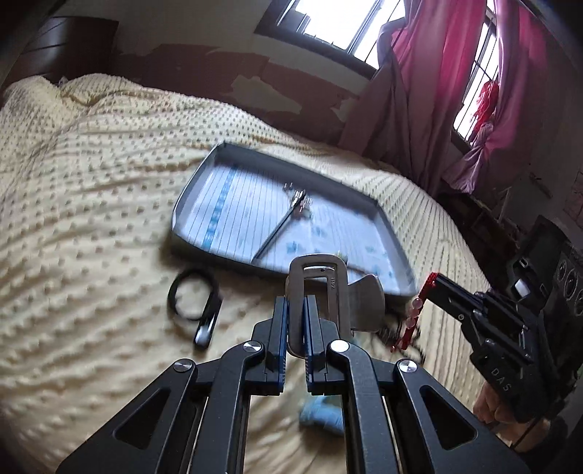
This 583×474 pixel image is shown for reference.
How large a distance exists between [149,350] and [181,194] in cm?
17.1

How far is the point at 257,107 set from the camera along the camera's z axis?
3.140 feet

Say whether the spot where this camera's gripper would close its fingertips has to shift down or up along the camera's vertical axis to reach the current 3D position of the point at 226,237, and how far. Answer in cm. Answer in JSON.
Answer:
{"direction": "up", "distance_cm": 4.5}

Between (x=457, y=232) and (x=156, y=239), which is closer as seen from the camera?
(x=156, y=239)

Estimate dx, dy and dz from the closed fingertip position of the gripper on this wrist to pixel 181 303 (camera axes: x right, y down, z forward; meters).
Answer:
(-0.094, 0.014, 0.038)

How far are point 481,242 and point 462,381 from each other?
123.4 centimetres

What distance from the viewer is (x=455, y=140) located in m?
1.019

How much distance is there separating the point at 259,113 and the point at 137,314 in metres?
1.108

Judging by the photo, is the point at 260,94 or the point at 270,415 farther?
the point at 260,94

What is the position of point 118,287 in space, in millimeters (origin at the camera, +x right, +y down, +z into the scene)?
(-146, 35, 143)

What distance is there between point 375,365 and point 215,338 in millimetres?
139

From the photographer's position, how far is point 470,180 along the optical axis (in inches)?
39.77

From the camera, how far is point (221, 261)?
8.22 inches

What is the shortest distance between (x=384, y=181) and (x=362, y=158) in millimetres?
482

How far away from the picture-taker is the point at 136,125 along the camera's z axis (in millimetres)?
311

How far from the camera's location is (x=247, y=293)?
8.39 inches

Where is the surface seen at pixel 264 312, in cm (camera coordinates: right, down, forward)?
(-2.7, 6.4, 20.7)

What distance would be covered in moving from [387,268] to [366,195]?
0.562 feet

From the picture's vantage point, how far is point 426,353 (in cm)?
24.0

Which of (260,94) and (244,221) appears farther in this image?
(260,94)

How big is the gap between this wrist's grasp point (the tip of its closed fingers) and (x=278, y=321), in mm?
42

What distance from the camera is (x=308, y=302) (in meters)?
0.105

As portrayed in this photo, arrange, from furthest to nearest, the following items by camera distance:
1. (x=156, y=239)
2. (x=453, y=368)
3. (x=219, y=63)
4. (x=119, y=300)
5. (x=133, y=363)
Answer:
(x=219, y=63) > (x=453, y=368) > (x=156, y=239) > (x=119, y=300) > (x=133, y=363)

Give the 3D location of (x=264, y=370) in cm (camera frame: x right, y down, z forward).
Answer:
(-0.9, 4.1, 6.4)

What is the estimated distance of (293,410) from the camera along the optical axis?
0.154 m

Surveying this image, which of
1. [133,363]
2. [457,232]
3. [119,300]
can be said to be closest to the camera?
[133,363]

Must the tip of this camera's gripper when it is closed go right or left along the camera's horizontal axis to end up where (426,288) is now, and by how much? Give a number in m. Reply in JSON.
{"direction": "right", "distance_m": 0.103}
